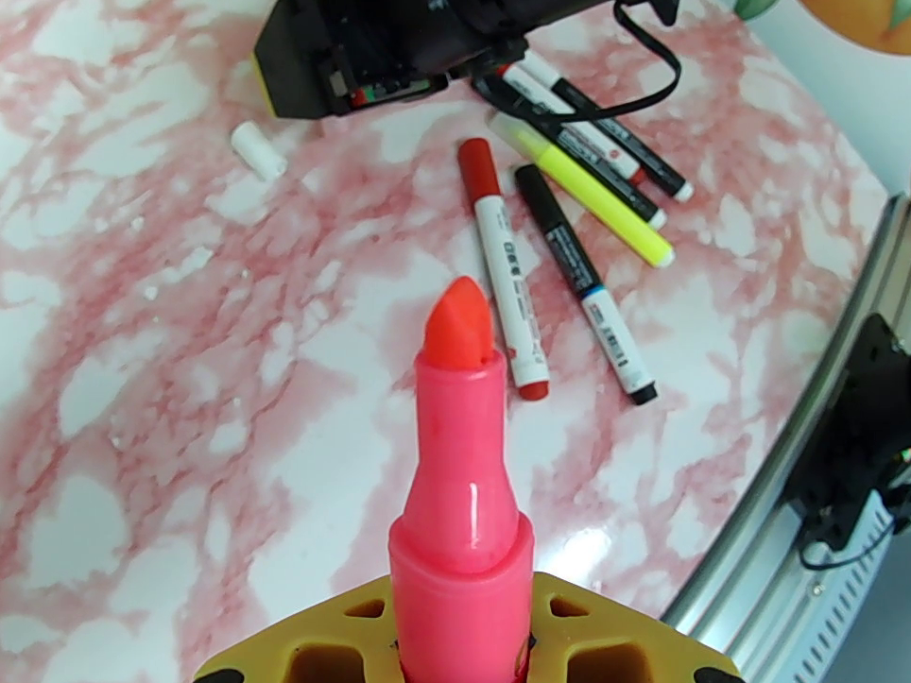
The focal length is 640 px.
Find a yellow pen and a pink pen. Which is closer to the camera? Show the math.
Yellow pen: pixel (539, 148), depth ≈ 36.3 cm
Pink pen: pixel (463, 538), depth ≈ 5.5 cm
Compare the depths: 5.5 < 36.3
Closer to the camera: pink pen
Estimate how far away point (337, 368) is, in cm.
28.3
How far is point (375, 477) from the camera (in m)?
0.269
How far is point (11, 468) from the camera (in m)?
0.211
